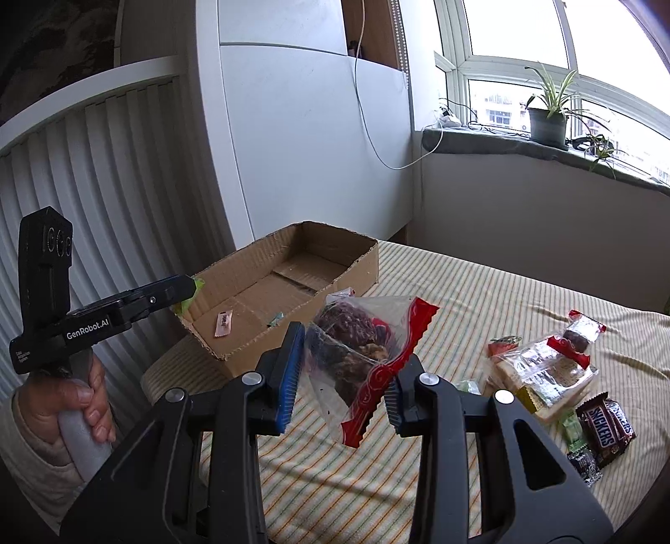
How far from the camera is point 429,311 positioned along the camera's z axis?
0.082 metres

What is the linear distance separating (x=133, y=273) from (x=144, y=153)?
0.211 meters

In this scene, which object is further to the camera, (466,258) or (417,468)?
(466,258)

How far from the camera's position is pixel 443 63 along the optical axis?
2.964 feet

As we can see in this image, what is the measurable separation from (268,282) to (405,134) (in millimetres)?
628

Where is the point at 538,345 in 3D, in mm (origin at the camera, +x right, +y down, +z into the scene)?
(209, 83, 197)

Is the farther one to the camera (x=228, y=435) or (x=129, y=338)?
(x=129, y=338)

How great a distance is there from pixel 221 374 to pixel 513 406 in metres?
0.281

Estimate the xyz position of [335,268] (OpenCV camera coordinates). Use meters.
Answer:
(-0.001, 0.006, 0.416)

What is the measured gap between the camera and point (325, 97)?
16.86 inches

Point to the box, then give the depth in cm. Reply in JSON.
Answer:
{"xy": [285, 284], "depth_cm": 39.1}

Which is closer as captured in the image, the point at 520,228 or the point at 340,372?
the point at 340,372

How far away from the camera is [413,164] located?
0.782 m

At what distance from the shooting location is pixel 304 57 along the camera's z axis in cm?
35.6

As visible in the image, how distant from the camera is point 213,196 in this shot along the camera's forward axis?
1.112 feet

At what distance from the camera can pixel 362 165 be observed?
586mm

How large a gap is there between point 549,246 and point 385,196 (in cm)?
53.9

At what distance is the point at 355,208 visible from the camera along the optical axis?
609 millimetres
